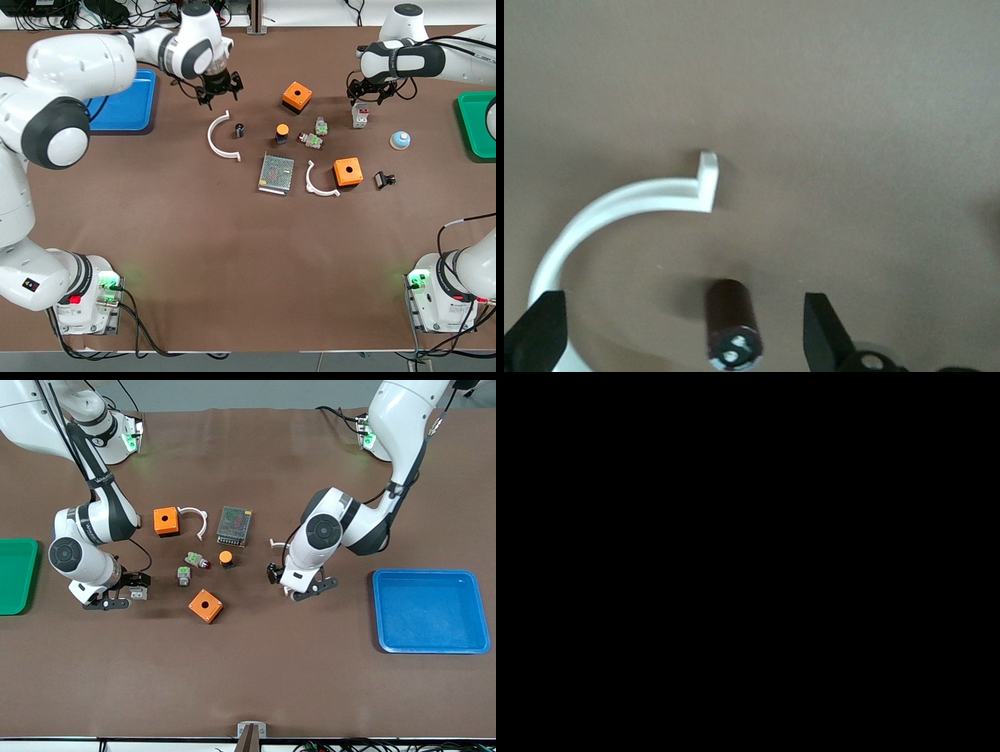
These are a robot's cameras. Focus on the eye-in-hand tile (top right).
- narrower than 5 centimeters, the capacitor seen at column 732, row 327? Yes or no?
- Yes
- Roughly how far is the capacitor seen at column 732, row 327 from the white curved clip seen at column 614, row 204 in the actual scene? Report lengths in cm.
- Somewhere around 8.7 centimeters.
- How long is the capacitor seen at column 732, row 327 at its longest point? Report lengths in cm.
- It's about 5.1 centimeters long.
- How far back from the lens is the capacitor seen at column 732, row 327? Report lengths in cm.
- Looks like 21.7 centimeters.
